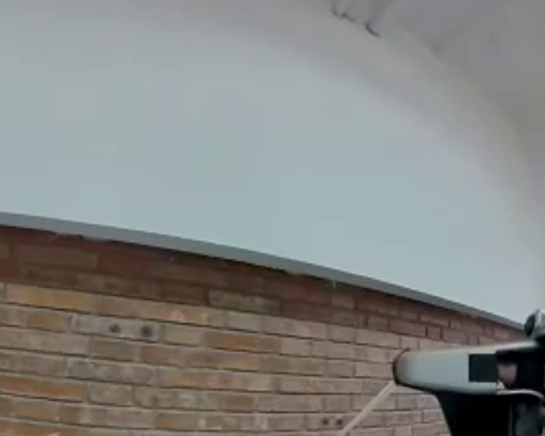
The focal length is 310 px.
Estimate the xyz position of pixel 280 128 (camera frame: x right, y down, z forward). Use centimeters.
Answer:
(3.0, -27.5, 100.9)

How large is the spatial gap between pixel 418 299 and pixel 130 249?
3.371ft

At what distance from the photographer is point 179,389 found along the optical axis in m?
0.69

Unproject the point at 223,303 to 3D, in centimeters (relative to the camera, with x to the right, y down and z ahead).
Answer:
(-13.2, 23.5, 83.9)

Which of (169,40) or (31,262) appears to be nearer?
(31,262)

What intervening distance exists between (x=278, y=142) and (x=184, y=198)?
366mm

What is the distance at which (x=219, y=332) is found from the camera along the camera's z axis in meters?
0.80

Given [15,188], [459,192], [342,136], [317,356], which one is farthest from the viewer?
[459,192]

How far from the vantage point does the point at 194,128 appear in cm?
85.1

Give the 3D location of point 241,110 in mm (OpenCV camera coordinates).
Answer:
(-82, -324, 961)

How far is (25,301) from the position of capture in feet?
1.91

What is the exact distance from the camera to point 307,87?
1160mm

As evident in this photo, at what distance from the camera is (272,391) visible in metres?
0.81

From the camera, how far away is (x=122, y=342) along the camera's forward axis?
2.176 feet

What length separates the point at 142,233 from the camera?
68.2 cm

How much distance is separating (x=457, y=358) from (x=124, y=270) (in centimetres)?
74.9

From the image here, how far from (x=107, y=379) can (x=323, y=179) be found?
33.50 inches

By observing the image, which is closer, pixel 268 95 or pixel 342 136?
pixel 268 95

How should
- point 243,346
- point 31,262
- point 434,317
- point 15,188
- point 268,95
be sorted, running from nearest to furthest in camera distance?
point 15,188
point 31,262
point 243,346
point 268,95
point 434,317

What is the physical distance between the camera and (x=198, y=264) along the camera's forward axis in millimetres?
847

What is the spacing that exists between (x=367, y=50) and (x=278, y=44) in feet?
1.81

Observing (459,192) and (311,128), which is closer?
(311,128)

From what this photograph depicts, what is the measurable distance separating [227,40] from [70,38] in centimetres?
50.1
